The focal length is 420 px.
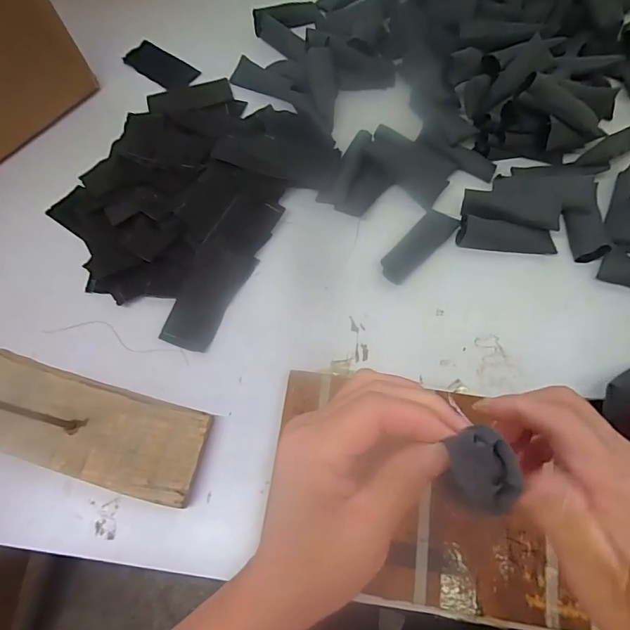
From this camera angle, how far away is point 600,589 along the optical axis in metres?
0.17

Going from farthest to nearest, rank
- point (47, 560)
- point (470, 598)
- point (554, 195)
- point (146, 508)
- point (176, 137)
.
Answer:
point (47, 560), point (176, 137), point (554, 195), point (146, 508), point (470, 598)

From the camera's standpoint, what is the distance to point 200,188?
0.49 meters

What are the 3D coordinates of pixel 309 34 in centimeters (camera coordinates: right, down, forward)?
(-0.7, -39.5, 58.4)

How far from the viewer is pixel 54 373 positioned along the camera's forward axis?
412 mm

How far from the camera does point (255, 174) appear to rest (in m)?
0.50

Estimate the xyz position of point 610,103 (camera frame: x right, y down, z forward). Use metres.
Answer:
(0.389, -0.278, 0.547)

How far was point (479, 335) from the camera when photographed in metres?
0.44

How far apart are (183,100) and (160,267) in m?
0.27

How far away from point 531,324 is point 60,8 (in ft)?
3.03

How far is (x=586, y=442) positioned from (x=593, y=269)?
35.3 cm

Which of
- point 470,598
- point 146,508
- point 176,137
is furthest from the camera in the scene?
point 176,137

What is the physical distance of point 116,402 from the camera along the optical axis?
400 mm

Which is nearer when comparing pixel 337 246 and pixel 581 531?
pixel 581 531

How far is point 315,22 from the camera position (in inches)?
24.21

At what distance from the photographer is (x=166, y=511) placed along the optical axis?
0.39 meters

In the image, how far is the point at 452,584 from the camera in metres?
0.34

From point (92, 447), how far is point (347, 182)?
15.47 inches

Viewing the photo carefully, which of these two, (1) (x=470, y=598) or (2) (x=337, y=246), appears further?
(2) (x=337, y=246)

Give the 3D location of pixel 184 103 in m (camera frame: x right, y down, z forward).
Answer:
(-0.181, -0.293, 0.576)

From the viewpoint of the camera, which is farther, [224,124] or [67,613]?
[67,613]

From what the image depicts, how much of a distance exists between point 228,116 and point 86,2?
44.6 centimetres

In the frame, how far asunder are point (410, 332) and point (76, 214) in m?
0.42
